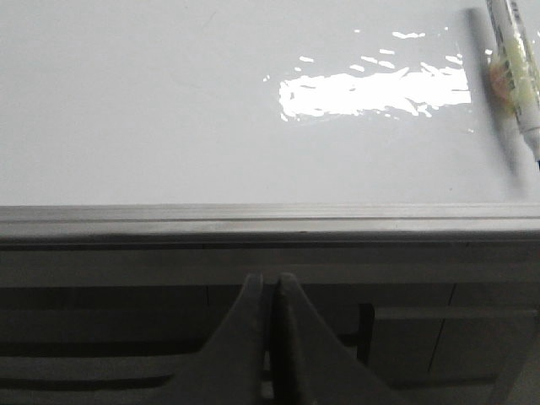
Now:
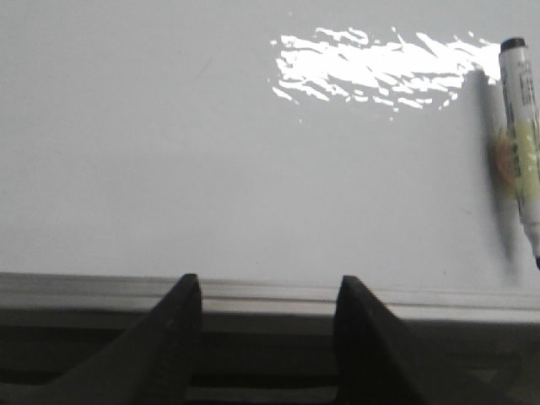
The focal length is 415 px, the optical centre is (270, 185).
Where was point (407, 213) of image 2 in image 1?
[409, 135]
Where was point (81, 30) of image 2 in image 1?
out of view
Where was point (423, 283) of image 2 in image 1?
[430, 201]
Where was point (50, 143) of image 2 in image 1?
[69, 89]
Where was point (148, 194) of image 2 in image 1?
[161, 130]
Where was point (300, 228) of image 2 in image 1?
[307, 155]
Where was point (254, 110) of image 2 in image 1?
[257, 50]
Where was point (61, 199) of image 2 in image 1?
[79, 138]
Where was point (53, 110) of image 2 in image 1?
[72, 59]
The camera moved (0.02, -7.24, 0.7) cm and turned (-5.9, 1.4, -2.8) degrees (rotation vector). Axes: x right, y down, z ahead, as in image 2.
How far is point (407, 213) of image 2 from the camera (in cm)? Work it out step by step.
Same point in image 1: (409, 135)
Lens distortion: small
Without the rotation = (409, 135) rotated by (5.9, -1.4, 2.8) degrees = (403, 98)
Parallax in y = 98 - 213 = -115 px
Pixels from centre = 98 - 185 = -87 px
Depth = (focal length * move down - pixels from centre * move ahead) / parallax = (415 * (-7.24) - (-87) * 0.7) / (-115) = (-3004.6 - (-60.9)) / (-115) = -2943.7 / (-115) = 25.6 cm
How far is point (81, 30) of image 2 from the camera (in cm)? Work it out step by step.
Same point in image 1: out of view, so can't triangulate
Depth ~ 26.6 cm
